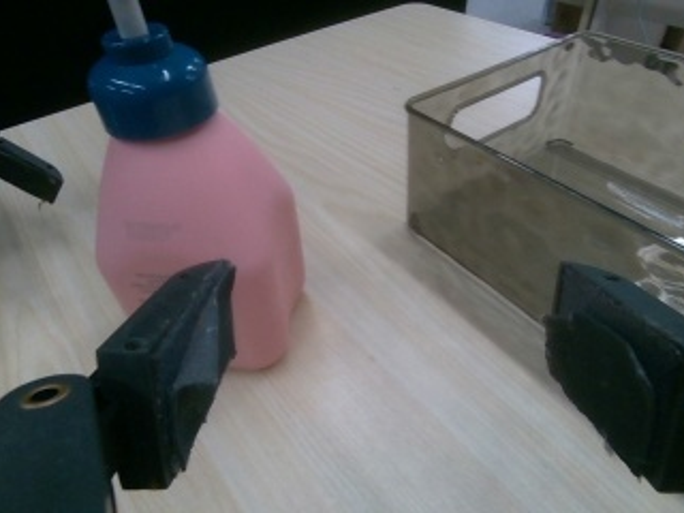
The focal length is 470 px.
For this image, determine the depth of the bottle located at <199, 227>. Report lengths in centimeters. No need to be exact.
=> 16 cm.
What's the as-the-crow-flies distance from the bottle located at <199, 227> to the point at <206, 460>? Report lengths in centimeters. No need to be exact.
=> 10 cm.
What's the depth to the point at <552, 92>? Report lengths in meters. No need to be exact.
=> 0.30 m.
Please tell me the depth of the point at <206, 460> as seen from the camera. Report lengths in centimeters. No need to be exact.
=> 19 cm.
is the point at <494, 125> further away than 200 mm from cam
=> Yes.
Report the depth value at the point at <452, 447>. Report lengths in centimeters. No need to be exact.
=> 18 cm.
